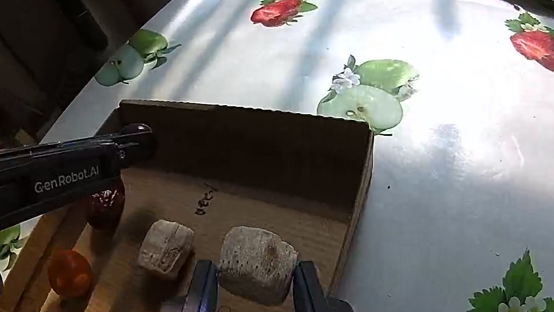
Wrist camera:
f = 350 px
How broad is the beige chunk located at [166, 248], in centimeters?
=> 2.7
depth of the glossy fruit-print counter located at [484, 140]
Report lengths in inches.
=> 7.1
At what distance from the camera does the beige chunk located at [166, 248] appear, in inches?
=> 7.2
